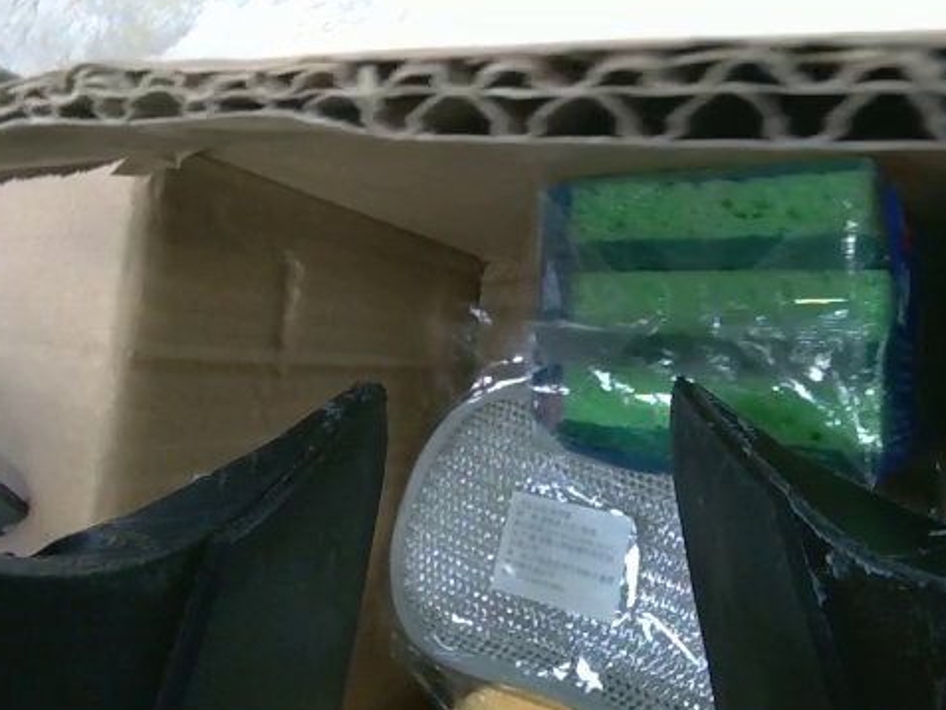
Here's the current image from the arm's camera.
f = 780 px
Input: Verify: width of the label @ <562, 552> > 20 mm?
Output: Yep.
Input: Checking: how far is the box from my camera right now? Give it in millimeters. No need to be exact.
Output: 220
